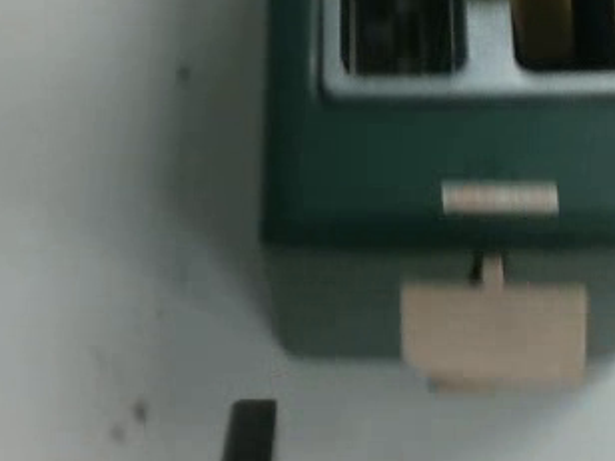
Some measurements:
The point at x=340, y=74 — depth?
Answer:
About 33.3 centimetres from the camera.
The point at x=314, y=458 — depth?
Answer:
About 46.3 centimetres from the camera.
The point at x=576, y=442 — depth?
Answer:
About 46.1 centimetres from the camera.
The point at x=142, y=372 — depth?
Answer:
About 47.7 centimetres from the camera.
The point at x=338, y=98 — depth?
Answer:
About 33.1 centimetres from the camera.
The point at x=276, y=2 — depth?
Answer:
About 34.5 centimetres from the camera.
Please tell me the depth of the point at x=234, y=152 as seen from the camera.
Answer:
The point at x=234, y=152 sits about 50.6 centimetres away.
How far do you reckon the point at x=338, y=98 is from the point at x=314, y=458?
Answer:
Around 18.1 centimetres, point to point.
